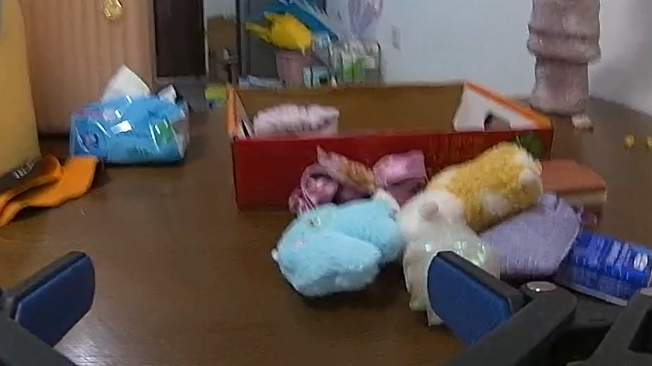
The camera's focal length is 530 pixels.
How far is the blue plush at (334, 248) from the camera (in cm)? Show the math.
Actual span ≈ 8.4 cm
Endpoints: (275, 262), (400, 234)
Apparent span = sqrt((400 - 275)^2 + (262 - 234)^2) = 128 px
Depth = focal length * actual span / apparent span = 530 * 8.4 / 128 = 34.8 cm
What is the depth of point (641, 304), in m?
0.07
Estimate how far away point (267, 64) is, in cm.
329.9
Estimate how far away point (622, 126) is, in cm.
70.0
